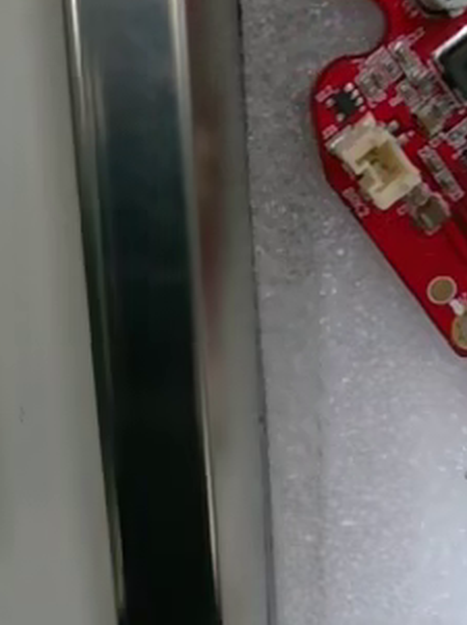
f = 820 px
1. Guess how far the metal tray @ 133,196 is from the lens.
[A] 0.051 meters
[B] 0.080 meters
[B] 0.080 meters
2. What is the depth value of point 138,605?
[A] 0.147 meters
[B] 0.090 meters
[B] 0.090 meters
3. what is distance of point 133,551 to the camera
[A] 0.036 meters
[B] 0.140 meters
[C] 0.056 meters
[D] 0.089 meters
[D] 0.089 meters
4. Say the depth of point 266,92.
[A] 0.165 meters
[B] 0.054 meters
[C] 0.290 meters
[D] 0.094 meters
[D] 0.094 meters
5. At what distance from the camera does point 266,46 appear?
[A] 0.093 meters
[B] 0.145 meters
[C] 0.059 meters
[A] 0.093 meters
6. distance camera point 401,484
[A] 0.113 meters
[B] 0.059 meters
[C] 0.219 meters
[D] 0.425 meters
[A] 0.113 meters
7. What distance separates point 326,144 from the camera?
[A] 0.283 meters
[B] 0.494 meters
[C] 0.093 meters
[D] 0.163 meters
[C] 0.093 meters
